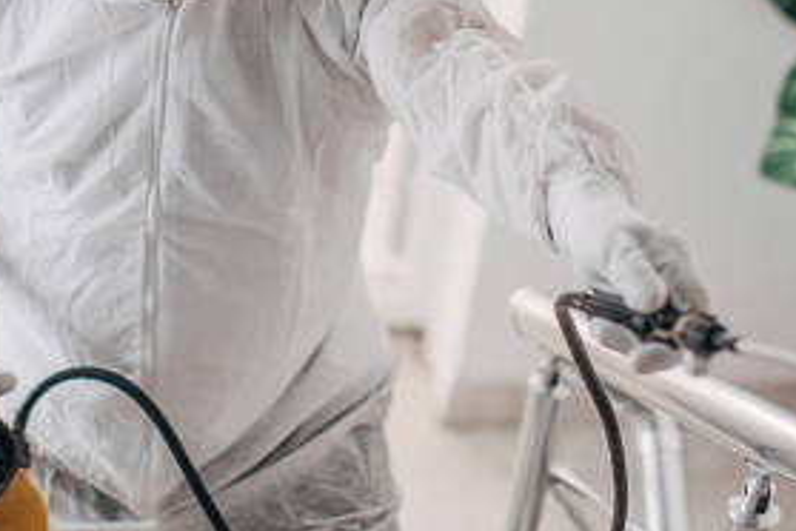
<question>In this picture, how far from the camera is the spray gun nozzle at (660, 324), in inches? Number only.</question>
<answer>54.6</answer>
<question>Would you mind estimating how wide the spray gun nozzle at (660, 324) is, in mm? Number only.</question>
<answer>32</answer>
